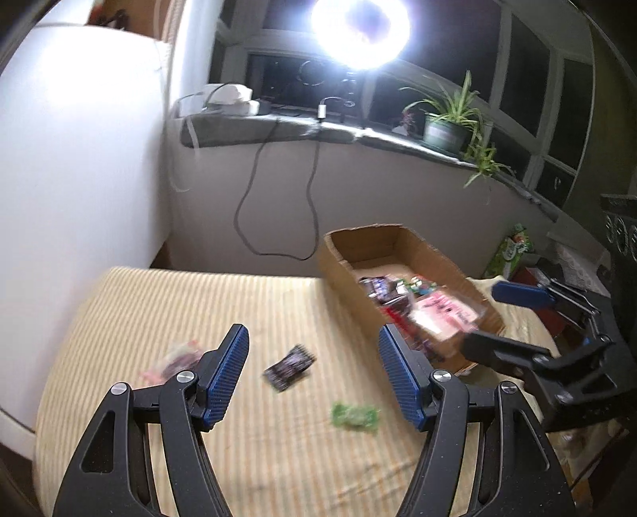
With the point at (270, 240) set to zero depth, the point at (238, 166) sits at -0.134 m.
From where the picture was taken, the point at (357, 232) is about 0.379 m away.
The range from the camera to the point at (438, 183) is 0.612 m.
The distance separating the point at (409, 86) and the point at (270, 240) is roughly 1.171 m.
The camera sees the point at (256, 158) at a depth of 0.525 m.
